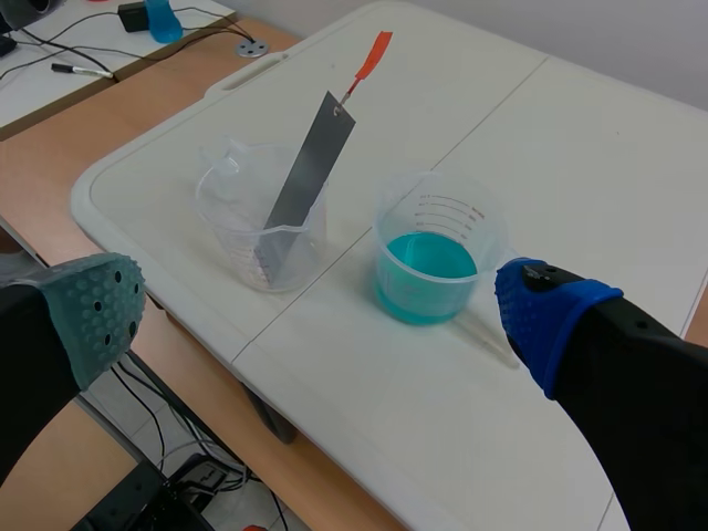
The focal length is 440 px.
1. Which of pixel (440, 416) and pixel (122, 29) is at the greater distance from the camera?
pixel (122, 29)
